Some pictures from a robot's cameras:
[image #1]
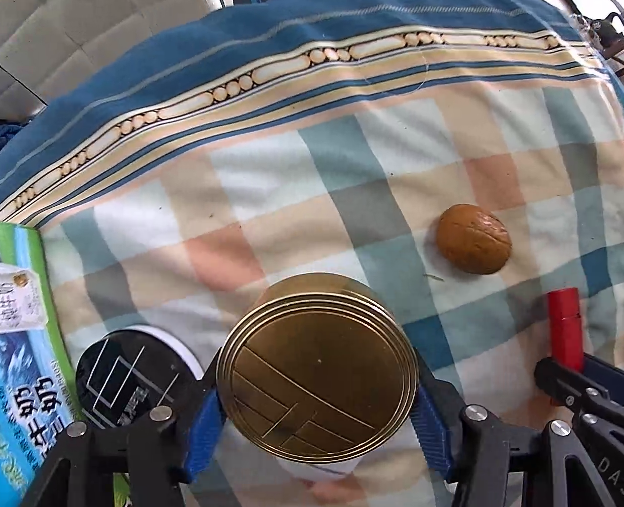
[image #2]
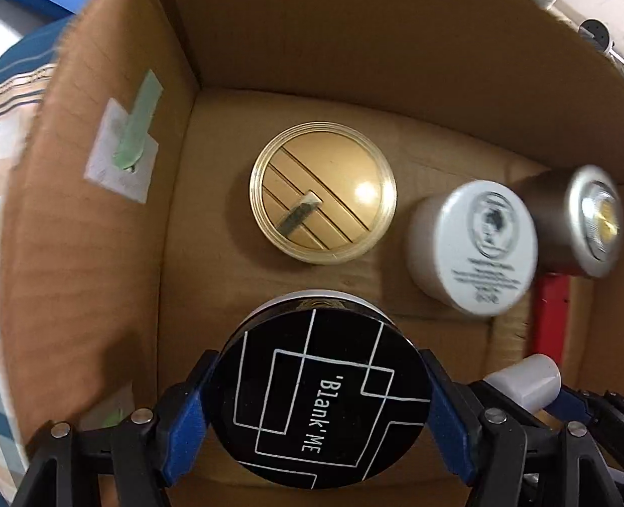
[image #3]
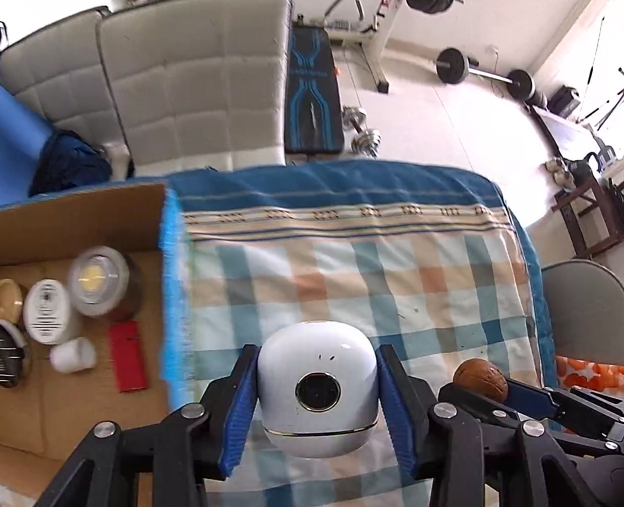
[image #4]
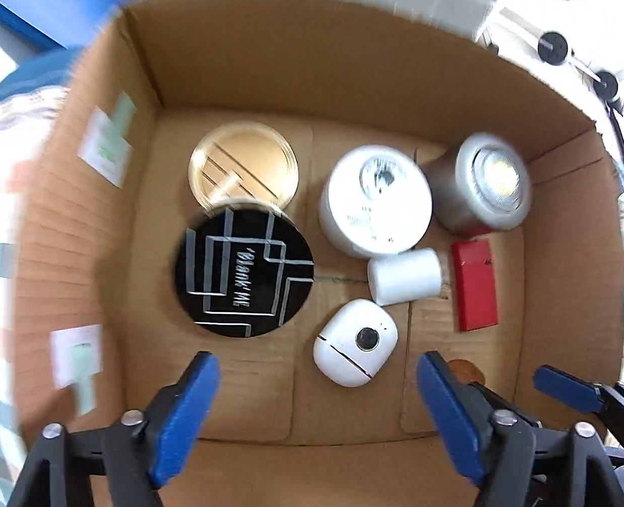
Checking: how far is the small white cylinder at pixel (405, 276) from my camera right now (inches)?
7 in.

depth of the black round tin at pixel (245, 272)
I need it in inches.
6 in.

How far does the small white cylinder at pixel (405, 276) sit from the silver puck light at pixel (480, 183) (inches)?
3 in.

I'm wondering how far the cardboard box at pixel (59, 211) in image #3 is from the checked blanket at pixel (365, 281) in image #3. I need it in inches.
13 in.

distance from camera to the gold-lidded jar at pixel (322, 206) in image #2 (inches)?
5 in.

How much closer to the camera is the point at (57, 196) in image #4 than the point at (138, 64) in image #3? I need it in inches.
14 in.

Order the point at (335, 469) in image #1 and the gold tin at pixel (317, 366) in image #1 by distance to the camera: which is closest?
The gold tin at pixel (317, 366) in image #1.

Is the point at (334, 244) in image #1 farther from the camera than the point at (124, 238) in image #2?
Yes.

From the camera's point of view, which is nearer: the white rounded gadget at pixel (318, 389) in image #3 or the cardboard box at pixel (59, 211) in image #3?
The white rounded gadget.

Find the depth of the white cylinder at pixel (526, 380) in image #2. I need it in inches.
4 in.

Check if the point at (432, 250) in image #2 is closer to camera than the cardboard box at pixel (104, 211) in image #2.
No.

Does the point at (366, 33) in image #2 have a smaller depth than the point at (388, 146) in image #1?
Yes.

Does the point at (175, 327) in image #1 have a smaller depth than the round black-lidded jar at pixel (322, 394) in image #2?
No.

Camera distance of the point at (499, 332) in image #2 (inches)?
6 in.

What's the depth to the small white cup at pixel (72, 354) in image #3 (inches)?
9 in.

